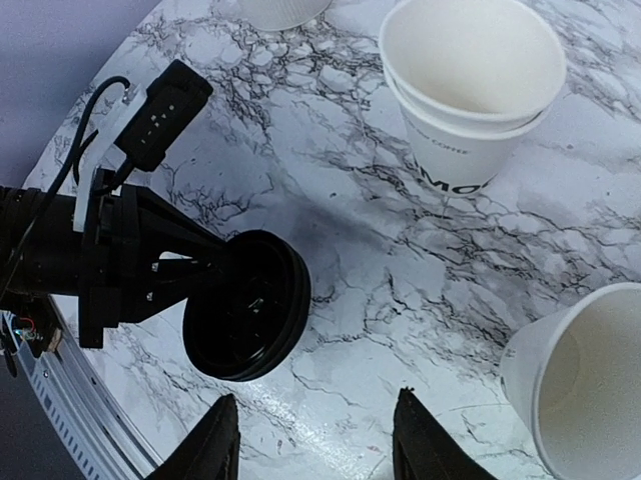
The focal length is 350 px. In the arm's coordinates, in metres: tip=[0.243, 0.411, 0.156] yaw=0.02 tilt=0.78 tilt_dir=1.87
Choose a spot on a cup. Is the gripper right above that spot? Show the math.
Cup: pixel (479, 64)
Going straight down, the gripper lands at: (369, 368)
Gap right in the image ≈ 0.084 m
Gap up in the image ≈ 0.157 m
Image right, in the arm's axes = (cos(yaw), sin(yaw)) = (cos(0.02), sin(0.02)) = (1.000, 0.020)
Image up, in the arm's axes = (-sin(yaw), cos(yaw)) = (-0.020, 1.000)
Move = gap right × image right + gap up × image up = 0.084 × (1.000, 0.020) + 0.157 × (-0.020, 1.000) = (0.081, 0.159) m
Target = tip + move = (0.243, 0.411) + (0.081, 0.159) = (0.324, 0.570) m
Distance to move = √(0.081² + 0.159²) = 0.178 m
Lined up (within 0.02 m)? 0.178 ≥ 0.02, so no
